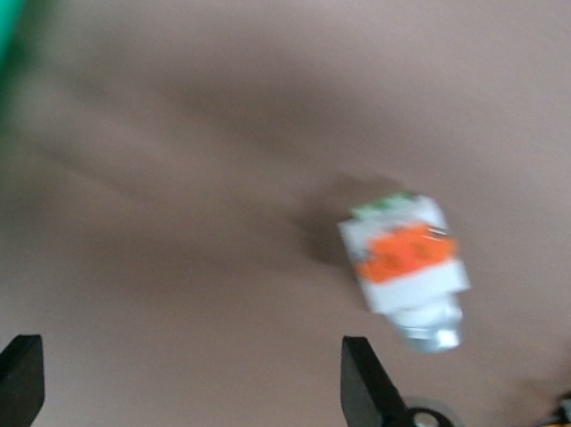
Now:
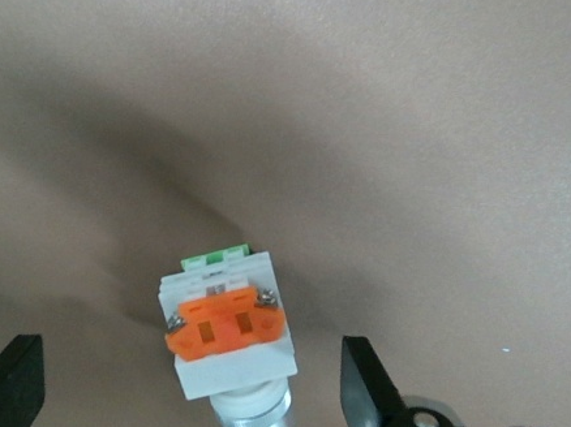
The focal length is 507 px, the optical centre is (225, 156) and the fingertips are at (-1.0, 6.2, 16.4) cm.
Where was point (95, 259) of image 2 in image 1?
[280, 214]
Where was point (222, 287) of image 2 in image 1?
[394, 224]
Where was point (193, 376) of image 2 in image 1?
[381, 294]
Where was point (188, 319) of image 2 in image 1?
[372, 252]
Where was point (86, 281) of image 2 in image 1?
[273, 231]
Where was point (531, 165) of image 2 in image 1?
out of view
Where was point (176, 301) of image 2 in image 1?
[359, 238]
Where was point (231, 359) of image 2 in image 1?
[411, 281]
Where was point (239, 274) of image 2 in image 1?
[405, 214]
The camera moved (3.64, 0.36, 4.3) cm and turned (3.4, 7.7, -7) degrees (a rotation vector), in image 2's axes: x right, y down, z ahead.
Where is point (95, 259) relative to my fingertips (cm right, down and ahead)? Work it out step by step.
In image 1: (280, 214)
Lens distortion: small
Without the rotation = (280, 214) rotated by (-3.4, -7.7, 7) degrees = (203, 247)
Shift in x = 203 − 95 = 108 px
Pixels from centre = 203 − 225 = -22 px
Depth = (focal length × move right − pixels from centre × move ahead) ÷ shift = (507 × 3.64 − (-22) × 4.3) ÷ 108 = (1845.48 − (-94.6)) ÷ 108 = 1940.08 ÷ 108 = 18.0 cm
Right of the camera = (x − centre x) × depth ÷ focal length = (95 − 225) × 18.0 ÷ 507 = -4.6 cm
Down from the camera = (y − centre y) × depth ÷ focal length = (259 − 156) × 18.0 ÷ 507 = 3.7 cm
Offset = (right, down, depth) − fingertips = (-4.6, 3.7, 18.0) − (-1.0, 6.2, 16.4) = (-3.6, -2.5, 1.6) cm
Between the fingers? no
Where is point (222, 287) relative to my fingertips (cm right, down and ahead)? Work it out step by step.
In image 1: (394, 224)
Lens distortion: small
Without the rotation = (394, 224) rotated by (-3.4, -7.7, 7) degrees = (312, 268)
Shift in x = 312 − 222 = 90 px
Pixels from centre = 312 − 225 = 87 px
Depth = (focal length × move right − pixels from centre × move ahead) ÷ shift = (507 × 3.64 − 87 × 4.3) ÷ 90 = (1845.48 − 374.1) ÷ 90 = 1471.38 ÷ 90 = 16.3 cm
Right of the camera = (x − centre x) × depth ÷ focal length = (222 − 225) × 16.3 ÷ 507 = -0.1 cm
Down from the camera = (y − centre y) × depth ÷ focal length = (287 − 156) × 16.3 ÷ 507 = 4.2 cm
Offset = (right, down, depth) − fingertips = (-0.1, 4.2, 16.3) − (-1.0, 6.2, 16.4) = (0.9, -2.0, -0.1) cm
Between the fingers? no
